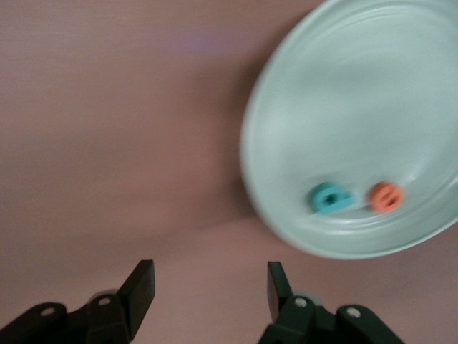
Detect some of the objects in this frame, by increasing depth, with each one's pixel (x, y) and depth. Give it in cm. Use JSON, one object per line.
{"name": "light green plate", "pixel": [361, 94], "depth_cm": 19.4}
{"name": "teal plastic letter", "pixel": [327, 198], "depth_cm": 22.4}
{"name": "orange plastic ring", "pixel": [386, 196], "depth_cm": 22.6}

